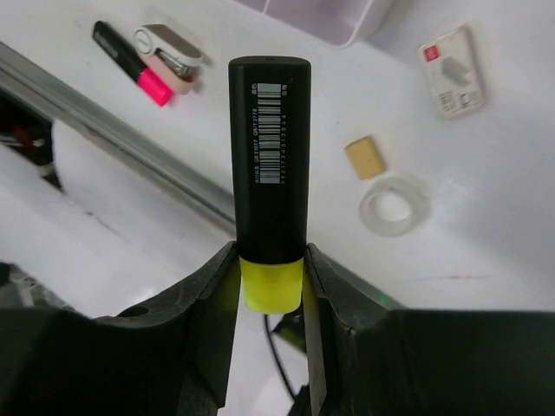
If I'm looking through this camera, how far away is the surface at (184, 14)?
Estimated at 310 millimeters.

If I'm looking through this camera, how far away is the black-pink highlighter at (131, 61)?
Estimated at 346 millimeters.

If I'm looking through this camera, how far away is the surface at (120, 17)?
Estimated at 342 millimeters.

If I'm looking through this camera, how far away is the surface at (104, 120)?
Estimated at 430 millimeters.

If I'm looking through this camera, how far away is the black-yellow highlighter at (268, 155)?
Estimated at 108 millimeters.

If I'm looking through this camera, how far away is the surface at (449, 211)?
Estimated at 290 millimeters.

